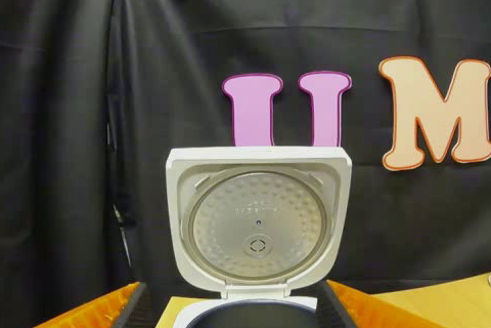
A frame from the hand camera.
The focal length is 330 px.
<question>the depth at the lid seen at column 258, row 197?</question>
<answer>39.9 centimetres from the camera.</answer>
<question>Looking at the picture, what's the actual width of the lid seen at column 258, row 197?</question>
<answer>The lid seen at column 258, row 197: about 22.6 centimetres.</answer>
